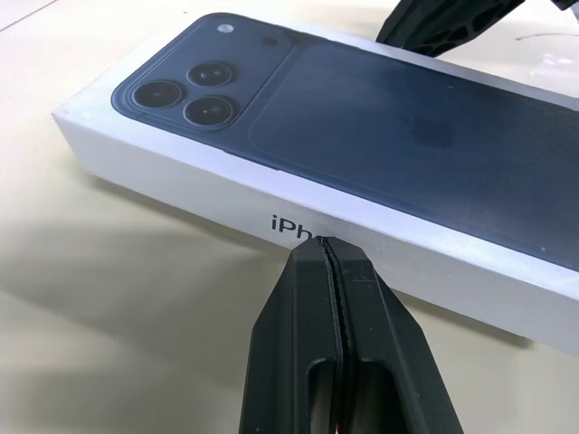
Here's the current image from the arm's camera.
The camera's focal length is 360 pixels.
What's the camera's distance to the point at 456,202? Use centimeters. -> 9.5 cm
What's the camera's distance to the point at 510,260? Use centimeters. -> 8.6 cm
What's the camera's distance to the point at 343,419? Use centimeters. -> 6.2 cm
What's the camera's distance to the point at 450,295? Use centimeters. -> 9.8 cm
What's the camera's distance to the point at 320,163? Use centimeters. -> 9.9 cm
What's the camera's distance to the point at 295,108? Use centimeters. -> 11.3 cm
